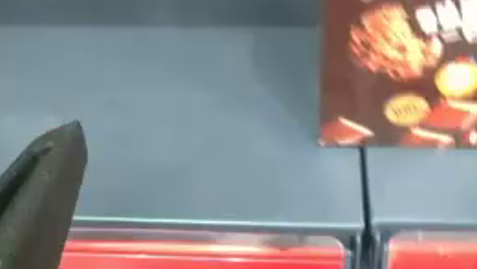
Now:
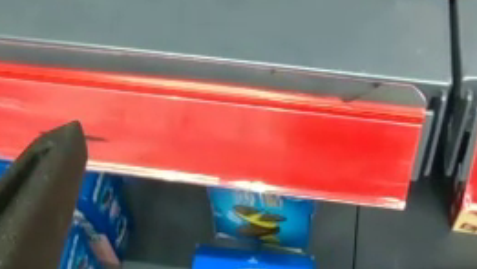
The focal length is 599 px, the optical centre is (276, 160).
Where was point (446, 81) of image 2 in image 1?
[360, 224]
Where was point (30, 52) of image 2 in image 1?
hidden
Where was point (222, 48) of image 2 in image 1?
[180, 212]
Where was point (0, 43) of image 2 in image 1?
out of view
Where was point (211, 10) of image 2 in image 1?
[170, 178]
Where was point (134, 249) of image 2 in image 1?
out of view
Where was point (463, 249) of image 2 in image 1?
out of view
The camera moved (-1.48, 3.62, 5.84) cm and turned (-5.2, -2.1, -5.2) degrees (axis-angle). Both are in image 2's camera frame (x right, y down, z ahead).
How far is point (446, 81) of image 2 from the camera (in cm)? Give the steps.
Match in image 1: (360, 224)
Lens distortion: small
Without the rotation = (360, 224) rotated by (5.2, 2.1, 5.2) degrees = (378, 178)
Shift in y = 178 − 81 = 97 px
Pixels from centre = 178 − 160 = 18 px
Depth = (focal length × move down − pixels from centre × move ahead) / shift = (599 × 3.62 − 18 × 5.84) / 97 = (2168.38 − 105.12) / 97 = 2063.26 / 97 = 21.3 cm
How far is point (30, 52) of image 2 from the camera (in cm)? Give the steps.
Match in image 1: hidden, so can't triangulate
Estimated depth ≈ 22.1 cm
